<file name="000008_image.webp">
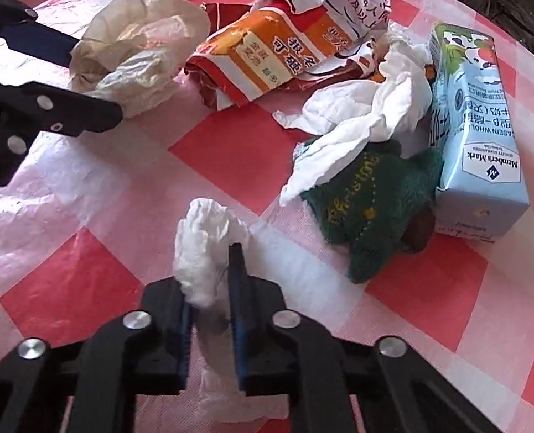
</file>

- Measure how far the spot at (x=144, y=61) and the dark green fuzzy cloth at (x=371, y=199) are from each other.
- 4.3 in.
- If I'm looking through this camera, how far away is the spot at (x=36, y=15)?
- 4.5 in.
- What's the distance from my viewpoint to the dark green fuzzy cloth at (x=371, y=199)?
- 4.9 in.
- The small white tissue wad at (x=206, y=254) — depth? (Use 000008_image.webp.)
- 4.2 in.
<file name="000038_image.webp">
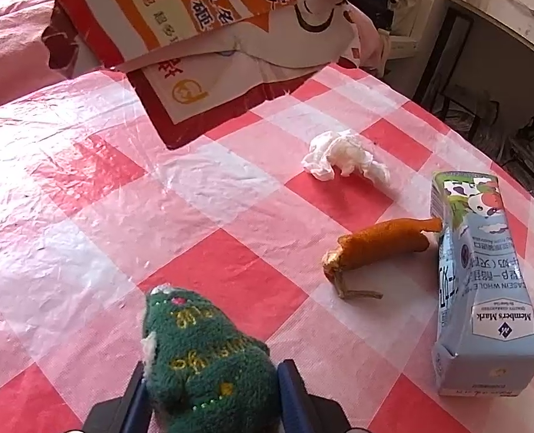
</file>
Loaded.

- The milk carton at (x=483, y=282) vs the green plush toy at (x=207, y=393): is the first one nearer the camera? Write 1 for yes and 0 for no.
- 0
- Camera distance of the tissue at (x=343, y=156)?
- 8.8 in.
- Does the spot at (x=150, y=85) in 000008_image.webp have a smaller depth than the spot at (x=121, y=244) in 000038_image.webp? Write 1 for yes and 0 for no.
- 1
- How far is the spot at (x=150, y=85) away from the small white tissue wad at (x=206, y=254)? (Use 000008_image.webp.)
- 3.1 in.
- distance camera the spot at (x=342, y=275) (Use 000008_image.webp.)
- 5.5 in.
